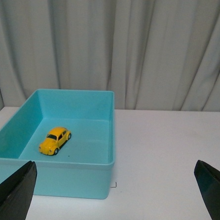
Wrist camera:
**Question:** On which side, left or right, of the fingers is the toy at pixel (x=54, y=140)? Tell me briefly.
**Answer:** Easy: left.

**Question:** How much farther forward along the gripper's pointing direction is the toy at pixel (x=54, y=140) than the fingertips (millimetres)? Tell me briefly.
**Answer:** About 311 millimeters, forward only.

